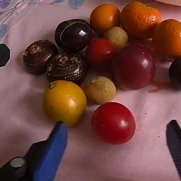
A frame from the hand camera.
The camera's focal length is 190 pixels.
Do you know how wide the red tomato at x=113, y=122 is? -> 32 millimeters
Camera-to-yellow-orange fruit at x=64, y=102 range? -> 134 millimeters
